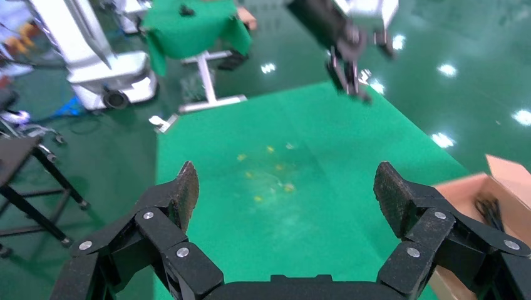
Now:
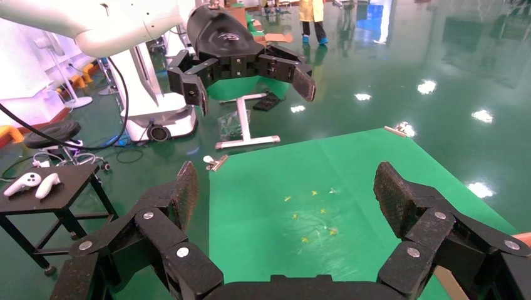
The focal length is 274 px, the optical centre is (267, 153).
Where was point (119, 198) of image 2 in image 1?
[77, 171]
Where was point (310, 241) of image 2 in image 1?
[265, 200]
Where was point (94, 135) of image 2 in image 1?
[41, 105]
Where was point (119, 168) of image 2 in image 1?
[74, 140]
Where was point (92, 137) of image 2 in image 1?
[39, 107]
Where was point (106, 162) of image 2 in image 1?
[58, 134]
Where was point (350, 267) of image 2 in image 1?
[305, 223]
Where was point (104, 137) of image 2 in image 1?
[53, 107]
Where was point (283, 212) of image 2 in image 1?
[236, 172]
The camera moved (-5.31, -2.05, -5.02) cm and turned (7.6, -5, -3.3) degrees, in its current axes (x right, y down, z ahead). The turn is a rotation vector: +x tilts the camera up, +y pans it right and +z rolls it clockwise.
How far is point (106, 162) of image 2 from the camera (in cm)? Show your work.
Match in image 1: (58, 134)
Lens distortion: small
Without the rotation = (58, 134) rotated by (-7.6, 5, 3.3) degrees = (94, 160)
Shift in x = 94 − 106 = -12 px
Pixels from centre = 94 − 267 = -173 px
Depth = (focal length × move right − pixels from centre × move ahead) / shift = (274 × (-5.31) − (-173) × (-5.02)) / (-12) = (-1454.94 − 868.46) / (-12) = -2323.4 / (-12) = 193.6 cm
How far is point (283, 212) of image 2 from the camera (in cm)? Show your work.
Match in image 1: (236, 172)
Lens distortion: small
Without the rotation = (236, 172) rotated by (-7.6, 5, 3.3) degrees = (258, 208)
Shift in x = 258 − 283 = -25 px
Pixels from centre = 258 − 267 = -9 px
Depth = (focal length × move right − pixels from centre × move ahead) / shift = (274 × (-5.31) − (-9) × (-5.02)) / (-25) = (-1454.94 − 45.18) / (-25) = -1500.12 / (-25) = 60.0 cm
